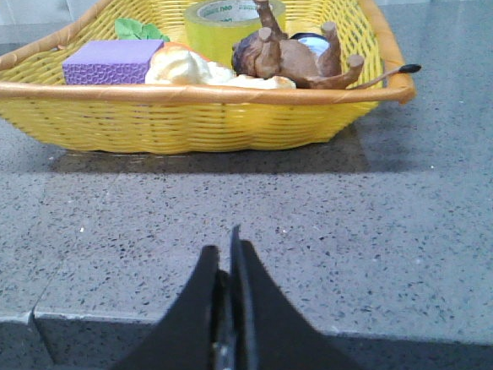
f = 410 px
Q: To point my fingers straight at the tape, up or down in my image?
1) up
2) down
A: 1
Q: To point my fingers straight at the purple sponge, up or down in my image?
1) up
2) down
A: 1
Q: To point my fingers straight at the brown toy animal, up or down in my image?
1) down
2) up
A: 2
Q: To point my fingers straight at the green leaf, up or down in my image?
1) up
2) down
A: 1
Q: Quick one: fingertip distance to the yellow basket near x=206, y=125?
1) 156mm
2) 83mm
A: 1
